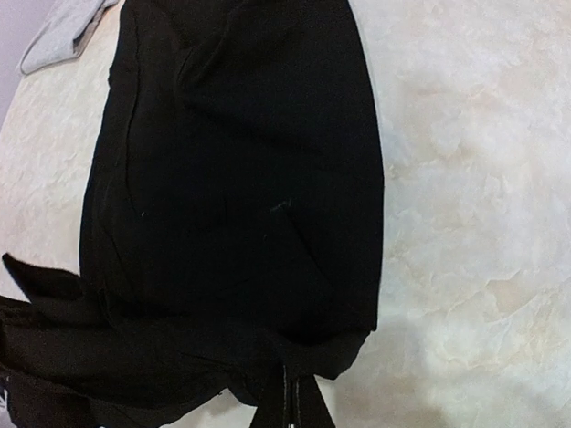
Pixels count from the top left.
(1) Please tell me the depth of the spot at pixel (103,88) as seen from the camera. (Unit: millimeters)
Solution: Approx. 324 mm.
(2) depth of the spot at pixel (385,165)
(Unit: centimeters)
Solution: Approx. 21.7 cm.
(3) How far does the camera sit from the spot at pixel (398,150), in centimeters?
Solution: Approx. 21.6 cm.
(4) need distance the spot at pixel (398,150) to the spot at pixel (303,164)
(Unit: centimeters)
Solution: Approx. 7.1 cm.
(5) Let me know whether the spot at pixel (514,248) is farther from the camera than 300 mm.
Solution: No.
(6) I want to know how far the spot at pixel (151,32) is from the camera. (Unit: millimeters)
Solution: Approx. 294 mm.
